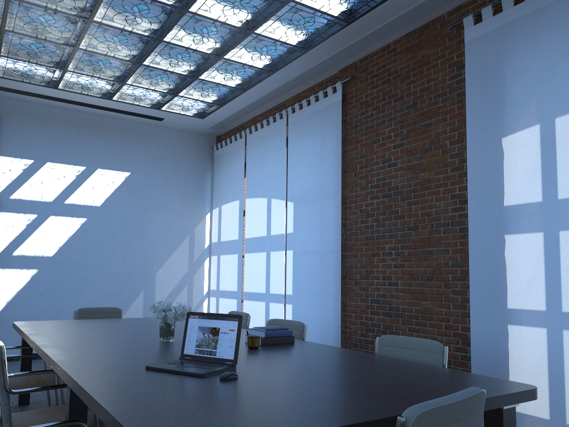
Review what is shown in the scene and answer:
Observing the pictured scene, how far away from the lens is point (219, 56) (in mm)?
6079

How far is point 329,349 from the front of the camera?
335 centimetres

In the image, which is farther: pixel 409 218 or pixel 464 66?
pixel 409 218

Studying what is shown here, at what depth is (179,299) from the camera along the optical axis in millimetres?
8878

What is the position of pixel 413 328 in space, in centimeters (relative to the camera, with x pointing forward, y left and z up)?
(509, -133, -98)

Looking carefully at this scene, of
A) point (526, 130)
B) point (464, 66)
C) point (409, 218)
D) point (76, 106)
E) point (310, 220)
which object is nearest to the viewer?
point (526, 130)

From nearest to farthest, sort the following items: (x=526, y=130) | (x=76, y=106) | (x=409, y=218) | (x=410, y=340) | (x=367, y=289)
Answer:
(x=410, y=340) < (x=526, y=130) < (x=409, y=218) < (x=367, y=289) < (x=76, y=106)

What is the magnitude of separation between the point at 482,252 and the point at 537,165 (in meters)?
0.86

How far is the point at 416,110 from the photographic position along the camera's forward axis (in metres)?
5.24

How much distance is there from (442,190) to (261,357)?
2.81 metres

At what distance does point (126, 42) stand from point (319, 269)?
3.61 meters

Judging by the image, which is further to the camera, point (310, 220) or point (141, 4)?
point (310, 220)

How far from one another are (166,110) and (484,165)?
5430 mm

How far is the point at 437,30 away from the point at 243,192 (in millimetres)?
4162

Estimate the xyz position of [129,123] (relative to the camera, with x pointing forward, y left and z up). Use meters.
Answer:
(8.60, 2.70, 1.92)

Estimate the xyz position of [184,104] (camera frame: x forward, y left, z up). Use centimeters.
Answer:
(780, 159, 204)

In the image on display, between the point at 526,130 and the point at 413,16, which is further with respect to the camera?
the point at 413,16

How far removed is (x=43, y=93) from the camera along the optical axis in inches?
291

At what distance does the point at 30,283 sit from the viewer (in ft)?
24.9

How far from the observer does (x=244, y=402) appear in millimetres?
1897

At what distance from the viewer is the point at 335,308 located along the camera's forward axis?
605 centimetres

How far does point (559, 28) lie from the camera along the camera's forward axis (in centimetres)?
393

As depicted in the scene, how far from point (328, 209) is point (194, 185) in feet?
12.2
